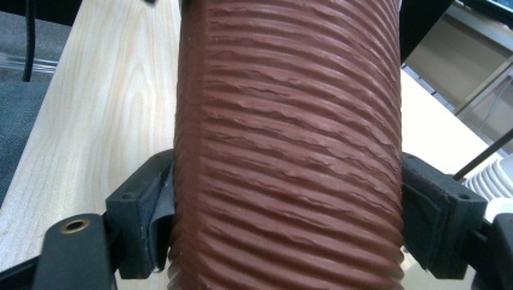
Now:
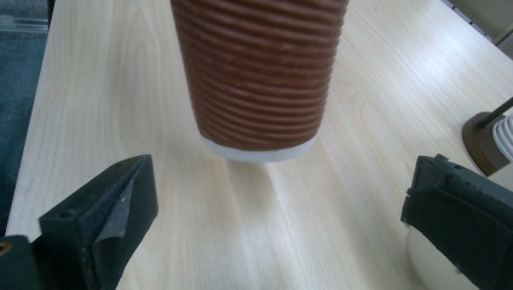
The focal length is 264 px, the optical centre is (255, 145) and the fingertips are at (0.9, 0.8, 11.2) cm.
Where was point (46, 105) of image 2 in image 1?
[39, 146]
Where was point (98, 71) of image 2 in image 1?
[94, 117]
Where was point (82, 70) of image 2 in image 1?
[79, 115]
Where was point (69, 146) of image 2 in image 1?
[56, 188]
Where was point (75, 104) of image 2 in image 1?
[68, 147]
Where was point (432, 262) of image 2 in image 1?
out of view
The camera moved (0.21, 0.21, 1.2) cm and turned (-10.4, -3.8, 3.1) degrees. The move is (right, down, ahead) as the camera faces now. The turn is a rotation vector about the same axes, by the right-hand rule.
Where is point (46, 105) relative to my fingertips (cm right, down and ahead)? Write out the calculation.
Match in image 1: (39, 146)
Lens distortion: small
With the camera's turn undone = (39, 146) rotated by (10.4, 3.8, -3.1) degrees = (64, 110)
Shift in x = 64 − 46 = 18 px
Pixels from centre = 64 − 255 = -191 px
Depth = (focal length × move right − pixels from centre × move ahead) ÷ shift = (264 × 0.21 − (-191) × 1.2) ÷ 18 = (55.44 − (-229.2)) ÷ 18 = 284.64 ÷ 18 = 15.8 cm
Right of the camera ≈ -12.7 cm
Down from the camera ≈ -2.4 cm
From the fingertips = (right, down, depth) − fingertips = (-12.7, -2.4, 15.8) − (0.9, 0.8, 11.2) = (-13.6, -3.2, 4.6) cm
Between the fingers? no
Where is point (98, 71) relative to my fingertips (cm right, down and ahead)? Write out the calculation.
Match in image 1: (94, 117)
Lens distortion: small
With the camera's turn undone = (94, 117) rotated by (10.4, 3.8, -3.1) degrees = (110, 77)
Shift in x = 110 − 98 = 12 px
Pixels from centre = 110 − 255 = -145 px
Depth = (focal length × move right − pixels from centre × move ahead) ÷ shift = (264 × 0.21 − (-145) × 1.2) ÷ 12 = (55.44 − (-174)) ÷ 12 = 229.44 ÷ 12 = 19.1 cm
Right of the camera = (x − centre x) × depth ÷ focal length = (98 − 255) × 19.1 ÷ 264 = -11.4 cm
Down from the camera = (y − centre y) × depth ÷ focal length = (71 − 145) × 19.1 ÷ 264 = -5.4 cm
From the fingertips = (right, down, depth) − fingertips = (-11.4, -5.4, 19.1) − (0.9, 0.8, 11.2) = (-12.3, -6.2, 7.9) cm
Between the fingers? no
